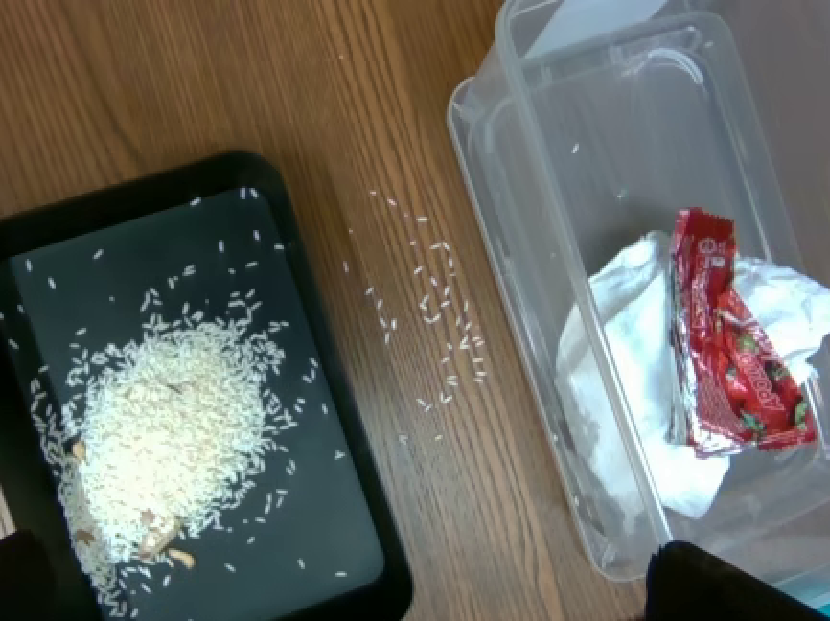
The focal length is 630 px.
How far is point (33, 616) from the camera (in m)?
0.09
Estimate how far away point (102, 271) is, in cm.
35.3
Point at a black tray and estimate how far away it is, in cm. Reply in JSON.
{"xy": [278, 612], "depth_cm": 36.9}
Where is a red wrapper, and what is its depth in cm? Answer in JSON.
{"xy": [738, 405], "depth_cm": 33.2}
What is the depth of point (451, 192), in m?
0.38
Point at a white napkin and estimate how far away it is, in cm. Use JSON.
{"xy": [798, 309], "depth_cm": 34.3}
